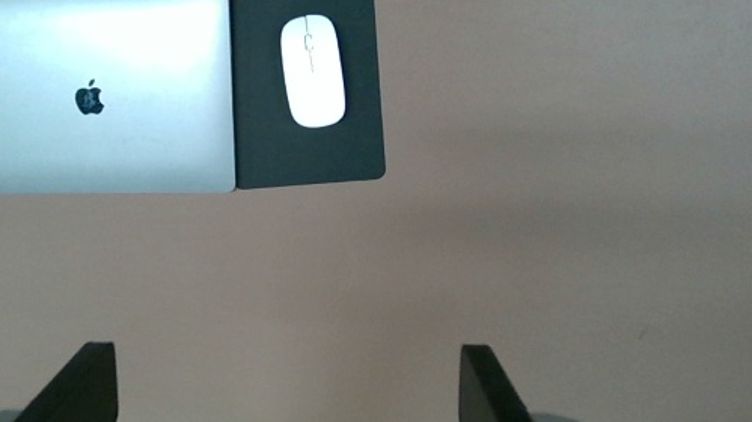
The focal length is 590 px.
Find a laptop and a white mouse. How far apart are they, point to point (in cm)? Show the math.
Laptop: at (83, 91), depth ≈ 60.7 cm
White mouse: at (308, 41), depth ≈ 59.3 cm
Difference across the image ≈ 23.9 cm
Depth difference = 60.7 − 59.3 = 1.4 cm
Straight-line distance = √(difference across the image² + depth difference²) = √(23.9² + 1.4²) = 23.9 cm
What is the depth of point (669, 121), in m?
0.61
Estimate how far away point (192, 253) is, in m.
0.64
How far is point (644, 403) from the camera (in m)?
0.66
